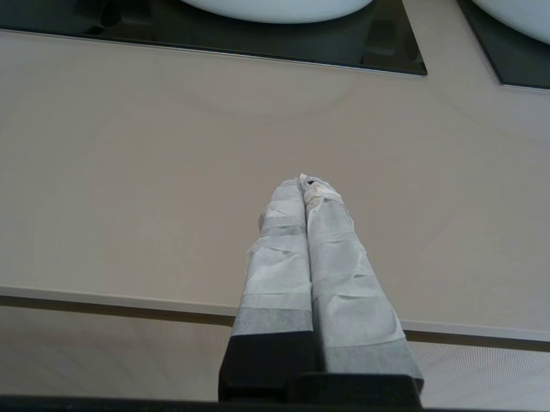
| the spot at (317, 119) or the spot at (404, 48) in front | the spot at (317, 119) |
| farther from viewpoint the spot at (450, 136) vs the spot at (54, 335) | the spot at (450, 136) |
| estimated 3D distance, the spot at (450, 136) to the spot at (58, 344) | 34.6cm |
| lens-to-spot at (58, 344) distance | 22.4cm |
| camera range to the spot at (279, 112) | 33.6cm |
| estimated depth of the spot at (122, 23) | 40.3cm |
